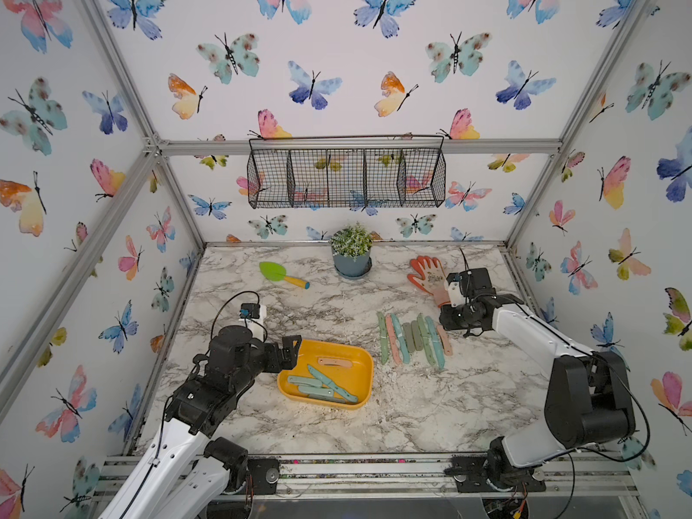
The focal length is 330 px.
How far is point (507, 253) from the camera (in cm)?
124.9
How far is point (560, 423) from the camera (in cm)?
47.1
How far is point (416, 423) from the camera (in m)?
0.833
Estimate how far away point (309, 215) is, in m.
1.192
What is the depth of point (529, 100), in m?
0.880
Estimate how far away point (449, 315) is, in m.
0.834
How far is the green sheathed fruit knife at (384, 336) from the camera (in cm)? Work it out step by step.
Real span ≈ 15.3 cm
Edges: (381, 311), (387, 360)
Apparent span = √((387 − 381)² + (360 − 311)²) = 49 px
Depth = focal length × real span / apparent span = 330 × 15.3 / 49 = 103.0 cm
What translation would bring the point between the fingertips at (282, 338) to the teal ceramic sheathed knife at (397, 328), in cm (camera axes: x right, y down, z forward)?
31.1, 1.7, 24.6
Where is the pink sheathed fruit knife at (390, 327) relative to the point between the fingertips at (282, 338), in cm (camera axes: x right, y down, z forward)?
28.8, 1.3, 24.6
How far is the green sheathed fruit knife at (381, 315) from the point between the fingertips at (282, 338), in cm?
38.7
